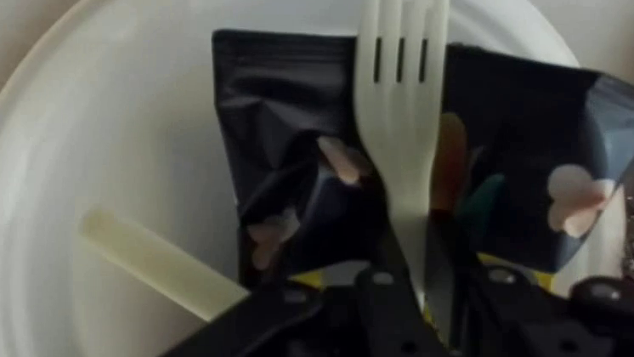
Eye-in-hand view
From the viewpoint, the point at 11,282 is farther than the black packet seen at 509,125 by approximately 3.1 centimeters.
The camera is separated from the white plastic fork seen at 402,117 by 15.9 centimeters.
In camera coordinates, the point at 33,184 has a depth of 17.9 centimeters.
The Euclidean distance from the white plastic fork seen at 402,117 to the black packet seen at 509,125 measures 2.6 centimeters.
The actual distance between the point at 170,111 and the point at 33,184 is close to 4.7 centimeters.
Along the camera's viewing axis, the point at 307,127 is 15.5 centimeters out.
